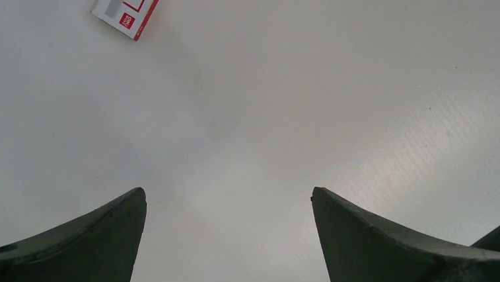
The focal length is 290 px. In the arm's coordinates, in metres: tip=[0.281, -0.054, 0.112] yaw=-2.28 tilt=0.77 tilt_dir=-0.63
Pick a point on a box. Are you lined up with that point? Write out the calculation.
Box: pixel (126, 13)
Spot straight below the gripper: (238, 167)
Offset right in the picture: about -0.090 m
Offset up in the picture: about 0.127 m
Picture right, in the arm's axes = (cos(yaw), sin(yaw)) = (cos(-2.28), sin(-2.28)) = (-0.651, -0.759)
Picture up, in the arm's axes = (-sin(yaw), cos(yaw)) = (0.759, -0.651)
Move = offset right * picture right + offset up * picture up = -0.090 * (-0.651, -0.759) + 0.127 * (0.759, -0.651) = (0.155, -0.014) m
Target = tip + move = (0.281, -0.054) + (0.155, -0.014) = (0.436, -0.068) m
Length of the move = sqrt(0.155^2 + (-0.014)^2) = 0.156 m
Lined up (within 0.02 m)? 0.156 >= 0.02, so no
